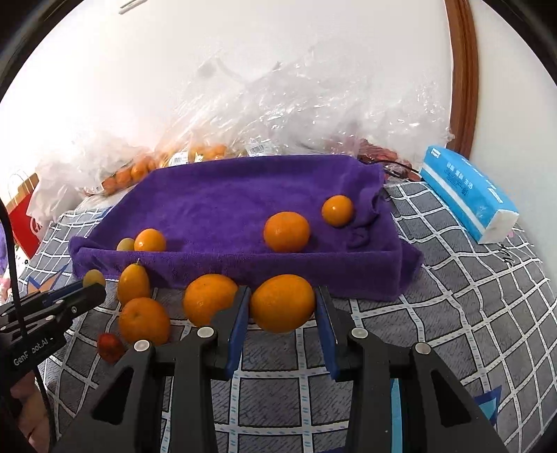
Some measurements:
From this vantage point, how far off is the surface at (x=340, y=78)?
219 millimetres
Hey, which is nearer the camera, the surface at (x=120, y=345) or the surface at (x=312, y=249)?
the surface at (x=120, y=345)
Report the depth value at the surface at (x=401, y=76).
337 millimetres
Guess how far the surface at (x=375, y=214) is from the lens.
180 millimetres
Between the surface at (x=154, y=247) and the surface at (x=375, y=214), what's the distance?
208 millimetres
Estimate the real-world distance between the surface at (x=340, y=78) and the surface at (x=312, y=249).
217 millimetres
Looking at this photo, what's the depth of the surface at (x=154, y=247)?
181 millimetres
